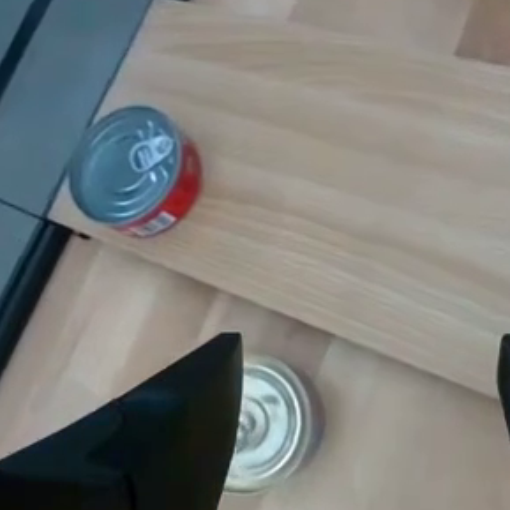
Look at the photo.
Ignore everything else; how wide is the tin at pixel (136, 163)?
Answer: 9 cm or so.
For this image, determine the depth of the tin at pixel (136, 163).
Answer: Approximately 38 cm.
